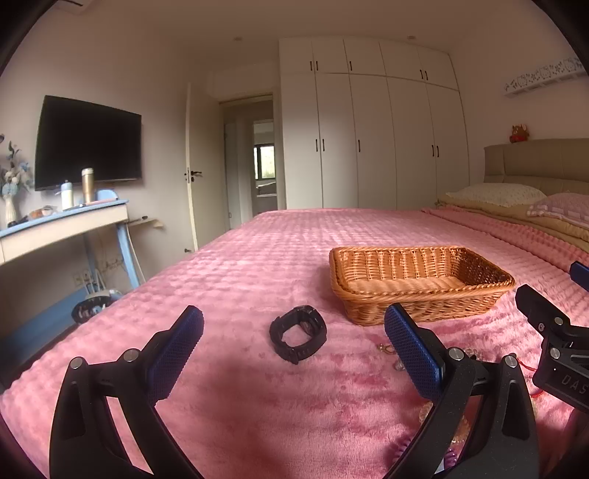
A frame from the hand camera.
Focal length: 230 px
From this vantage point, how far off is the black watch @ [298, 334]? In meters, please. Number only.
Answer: 0.262
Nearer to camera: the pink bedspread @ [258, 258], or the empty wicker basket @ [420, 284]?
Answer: empty wicker basket
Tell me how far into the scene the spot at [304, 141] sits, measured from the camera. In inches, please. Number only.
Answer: 79.9
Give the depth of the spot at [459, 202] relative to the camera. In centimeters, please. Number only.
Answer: 119.3
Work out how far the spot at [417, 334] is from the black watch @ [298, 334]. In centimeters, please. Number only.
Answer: 20.4
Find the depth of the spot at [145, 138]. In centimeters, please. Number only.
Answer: 145.0
